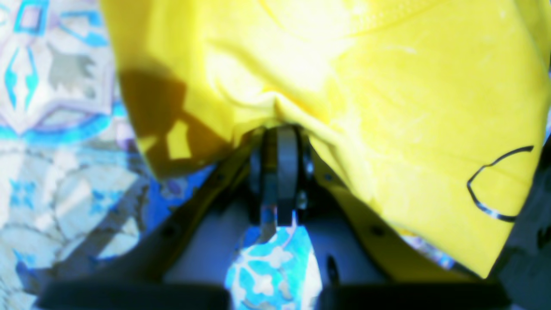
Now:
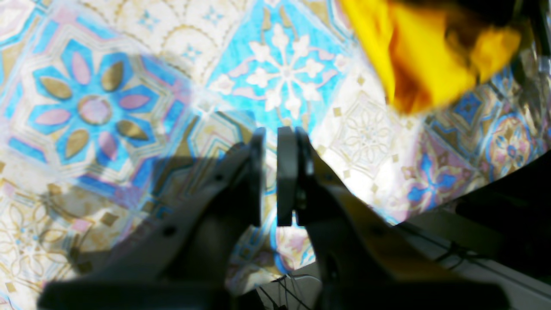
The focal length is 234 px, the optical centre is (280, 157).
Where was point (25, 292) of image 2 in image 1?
out of view
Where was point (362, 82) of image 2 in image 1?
hidden
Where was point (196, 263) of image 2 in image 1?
on the gripper
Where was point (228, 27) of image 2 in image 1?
hidden
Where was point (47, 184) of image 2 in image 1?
out of view
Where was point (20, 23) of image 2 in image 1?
out of view
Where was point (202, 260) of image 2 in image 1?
on the gripper
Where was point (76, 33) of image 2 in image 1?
out of view
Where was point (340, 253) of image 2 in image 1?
on the gripper
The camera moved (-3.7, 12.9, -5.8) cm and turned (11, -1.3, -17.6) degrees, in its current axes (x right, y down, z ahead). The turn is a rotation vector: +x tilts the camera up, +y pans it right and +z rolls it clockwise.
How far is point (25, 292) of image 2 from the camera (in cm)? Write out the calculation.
Same point in image 1: out of view, so can't triangulate
Estimated depth ≈ 13.9 cm
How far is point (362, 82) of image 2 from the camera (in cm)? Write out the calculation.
Same point in image 1: hidden, so can't triangulate
Estimated depth ≈ 19.3 cm
